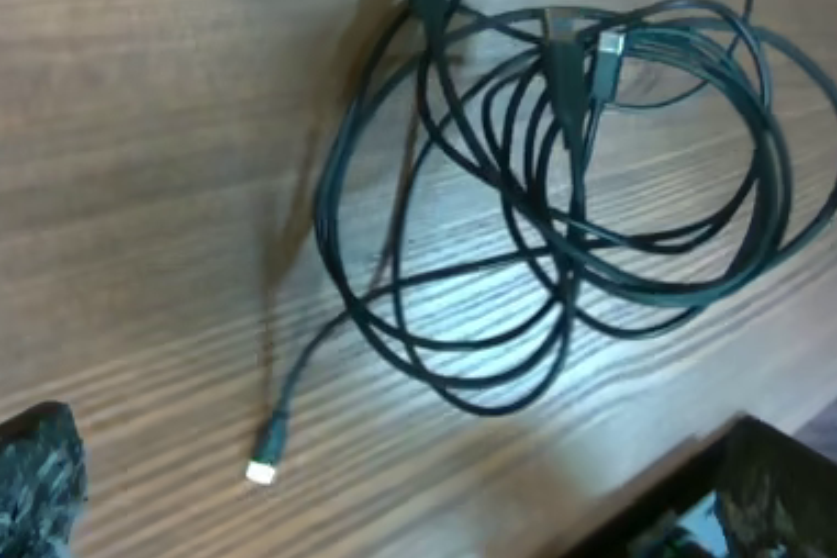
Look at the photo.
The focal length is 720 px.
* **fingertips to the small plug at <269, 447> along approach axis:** 0.126 meters
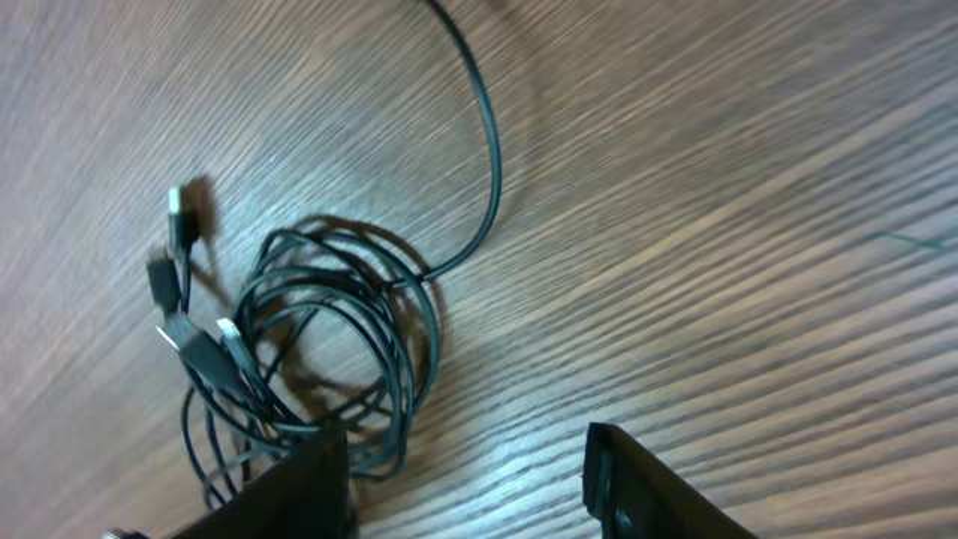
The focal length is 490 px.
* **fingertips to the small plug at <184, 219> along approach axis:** 0.144 meters
